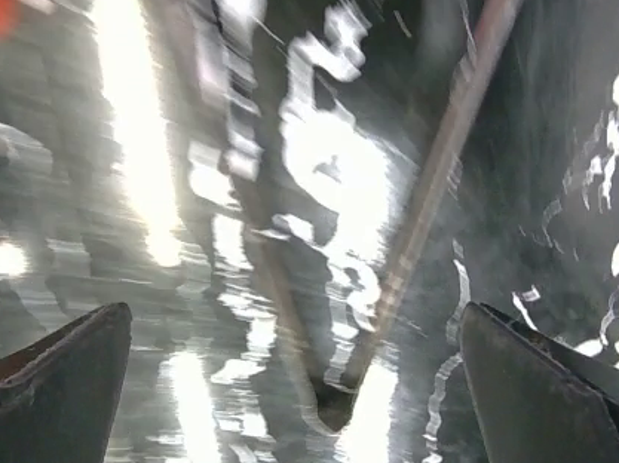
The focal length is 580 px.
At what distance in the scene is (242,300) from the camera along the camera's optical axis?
27.8 centimetres

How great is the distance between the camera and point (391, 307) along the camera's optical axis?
274mm

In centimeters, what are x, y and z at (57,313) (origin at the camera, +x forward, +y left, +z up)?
(29.0, 12.7, -4.2)

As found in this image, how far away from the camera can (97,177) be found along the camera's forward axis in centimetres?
25.5

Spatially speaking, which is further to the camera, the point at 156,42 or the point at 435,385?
the point at 435,385

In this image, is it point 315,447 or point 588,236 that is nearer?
point 588,236

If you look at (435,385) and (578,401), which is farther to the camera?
(435,385)

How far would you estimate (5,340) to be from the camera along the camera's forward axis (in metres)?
0.299

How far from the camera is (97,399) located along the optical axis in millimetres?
125

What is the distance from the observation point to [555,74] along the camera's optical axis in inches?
8.77

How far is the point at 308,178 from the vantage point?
0.248m

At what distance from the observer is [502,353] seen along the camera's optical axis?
0.120 m

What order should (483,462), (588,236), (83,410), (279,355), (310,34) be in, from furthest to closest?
1. (483,462)
2. (279,355)
3. (588,236)
4. (310,34)
5. (83,410)

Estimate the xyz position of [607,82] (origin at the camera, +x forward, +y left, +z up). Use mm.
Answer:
(223, -114, 57)

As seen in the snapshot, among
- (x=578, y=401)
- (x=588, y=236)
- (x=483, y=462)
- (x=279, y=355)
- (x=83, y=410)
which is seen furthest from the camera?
(x=483, y=462)

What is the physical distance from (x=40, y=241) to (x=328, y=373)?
0.505 feet

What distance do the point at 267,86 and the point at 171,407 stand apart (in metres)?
0.183

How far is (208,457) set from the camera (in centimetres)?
32.8

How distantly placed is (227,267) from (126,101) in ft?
0.282

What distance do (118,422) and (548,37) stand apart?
0.285 m

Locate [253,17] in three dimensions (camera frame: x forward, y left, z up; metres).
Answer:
(0.221, 0.021, 0.081)

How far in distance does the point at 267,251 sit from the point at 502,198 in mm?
105

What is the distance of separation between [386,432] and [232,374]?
8.9 centimetres
